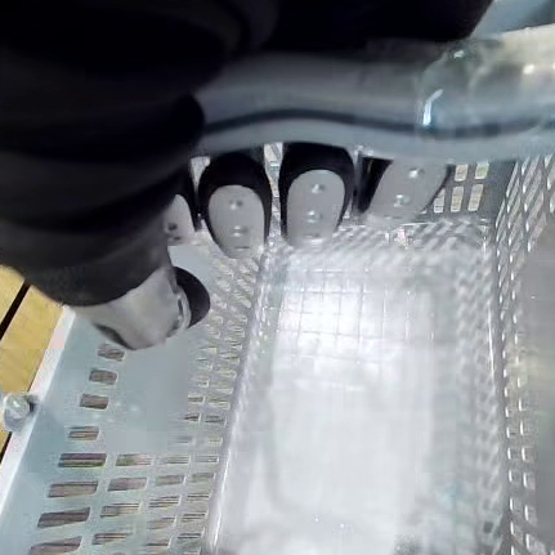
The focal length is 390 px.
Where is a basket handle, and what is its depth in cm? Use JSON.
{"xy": [507, 90], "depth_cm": 5.8}
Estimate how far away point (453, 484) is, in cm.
27.2
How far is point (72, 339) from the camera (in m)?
0.206
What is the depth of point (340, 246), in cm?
37.9
